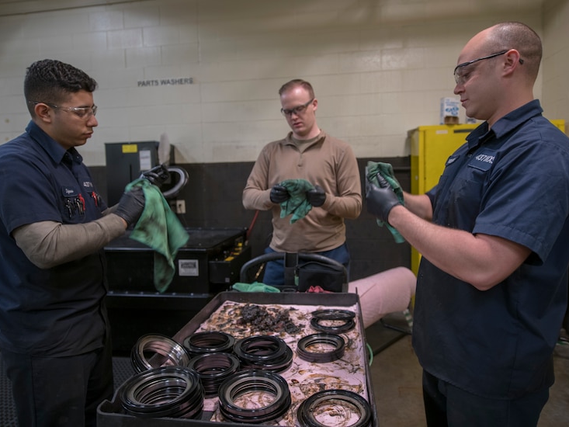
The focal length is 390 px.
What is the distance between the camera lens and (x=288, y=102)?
2280 mm

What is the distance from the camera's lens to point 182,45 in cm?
377

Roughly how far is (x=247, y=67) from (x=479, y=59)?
288 centimetres

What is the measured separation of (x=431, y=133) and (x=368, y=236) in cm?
110

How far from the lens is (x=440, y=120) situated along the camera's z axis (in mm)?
3370

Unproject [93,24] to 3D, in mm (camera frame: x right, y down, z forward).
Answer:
(-1876, -1857, 3846)

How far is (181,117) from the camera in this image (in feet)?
12.7

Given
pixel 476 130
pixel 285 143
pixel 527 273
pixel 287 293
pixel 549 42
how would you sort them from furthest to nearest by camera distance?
pixel 549 42
pixel 285 143
pixel 287 293
pixel 476 130
pixel 527 273

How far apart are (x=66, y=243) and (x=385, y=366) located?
2326 mm

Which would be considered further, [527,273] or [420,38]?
[420,38]

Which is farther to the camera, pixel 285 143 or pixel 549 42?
pixel 549 42

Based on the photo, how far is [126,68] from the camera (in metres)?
3.86

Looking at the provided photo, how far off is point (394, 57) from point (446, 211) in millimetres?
2734

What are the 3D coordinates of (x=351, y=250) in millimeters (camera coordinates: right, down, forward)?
(633, 350, 3760)

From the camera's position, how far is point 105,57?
3873 millimetres

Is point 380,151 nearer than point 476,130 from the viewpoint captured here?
No

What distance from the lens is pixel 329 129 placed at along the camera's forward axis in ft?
12.1

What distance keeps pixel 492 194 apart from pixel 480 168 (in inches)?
4.2

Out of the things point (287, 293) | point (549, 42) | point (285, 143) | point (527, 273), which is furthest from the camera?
point (549, 42)

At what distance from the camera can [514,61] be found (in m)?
1.10

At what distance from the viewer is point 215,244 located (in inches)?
104

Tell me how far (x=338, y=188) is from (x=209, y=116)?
6.40ft

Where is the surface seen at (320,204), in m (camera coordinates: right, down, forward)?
(0.19, -0.05, 2.06)
